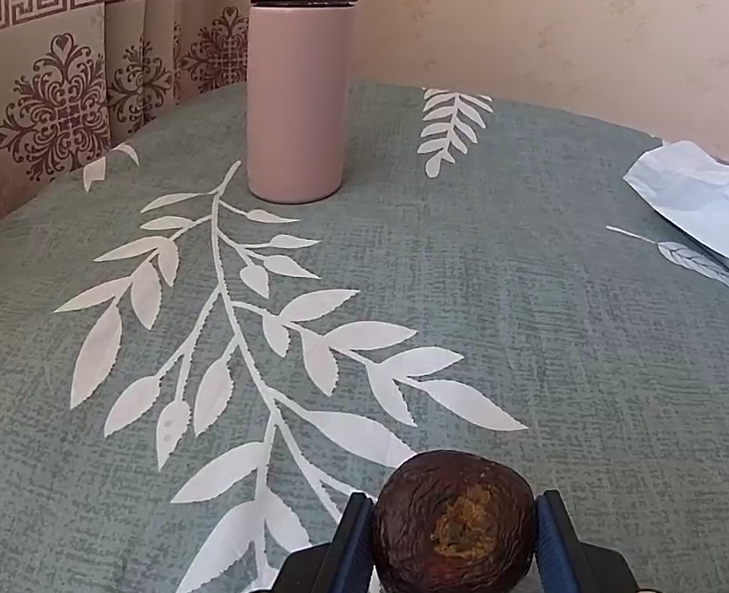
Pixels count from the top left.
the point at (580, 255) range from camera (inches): 11.3
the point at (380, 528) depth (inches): 4.2
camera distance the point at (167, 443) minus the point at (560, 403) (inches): -1.0
